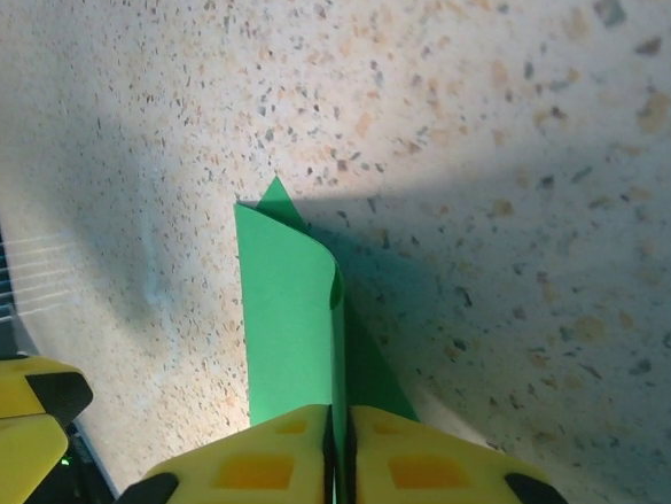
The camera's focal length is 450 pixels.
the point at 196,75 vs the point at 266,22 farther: The point at 196,75.
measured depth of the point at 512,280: 82mm.
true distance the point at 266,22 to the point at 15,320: 677mm.
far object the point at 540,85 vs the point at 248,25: The point at 248,25.
